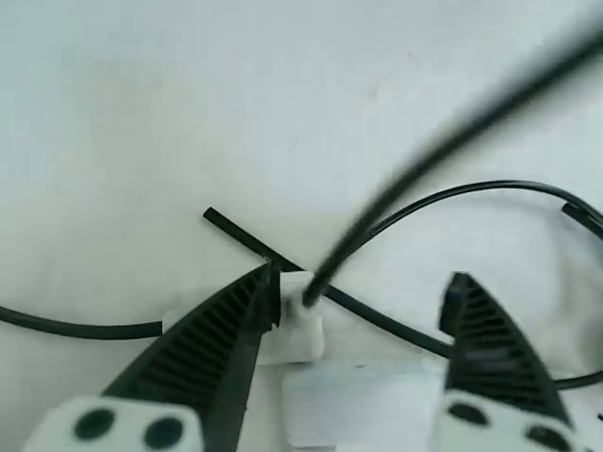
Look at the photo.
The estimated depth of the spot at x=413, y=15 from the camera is twenty centimetres.
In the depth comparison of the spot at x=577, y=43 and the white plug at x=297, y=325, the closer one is the white plug at x=297, y=325.
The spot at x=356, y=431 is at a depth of thirteen centimetres.
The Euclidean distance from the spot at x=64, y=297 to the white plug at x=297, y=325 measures nine centimetres.
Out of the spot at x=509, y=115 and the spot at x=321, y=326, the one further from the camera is the spot at x=509, y=115.
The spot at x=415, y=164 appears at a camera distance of eighteen centimetres.
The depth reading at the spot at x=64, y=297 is seventeen centimetres.
